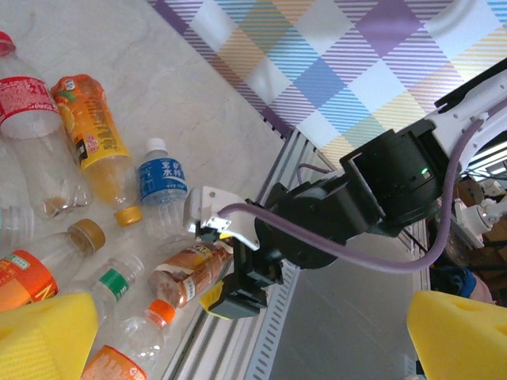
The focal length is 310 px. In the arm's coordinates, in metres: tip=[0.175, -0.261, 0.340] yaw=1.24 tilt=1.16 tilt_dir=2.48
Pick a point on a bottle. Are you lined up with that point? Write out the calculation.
Bottle: pixel (106, 162)
Where the gripper would land, going straight down: (55, 372)
Offset right in the picture ≈ -0.021 m (measured parallel to the ground, though from here the point appears right of the landing spot)
Offset up in the picture ≈ 0.219 m
Picture right, in the arm's axes = (cos(yaw), sin(yaw)) = (cos(1.24), sin(1.24)) = (0.325, 0.946)
Picture up, in the arm's axes = (-sin(yaw), cos(yaw)) = (-0.946, 0.325)
Move = offset right × picture right + offset up × picture up = -0.021 × (0.325, 0.946) + 0.219 × (-0.946, 0.325) = (-0.214, 0.051) m
New position = tip + move = (0.175, -0.261) + (-0.214, 0.051) = (-0.039, -0.210) m
Length of the move = √((-0.214)² + 0.051²) = 0.220 m
Lined up (within 0.02 m)? 0.220 ≥ 0.02, so no
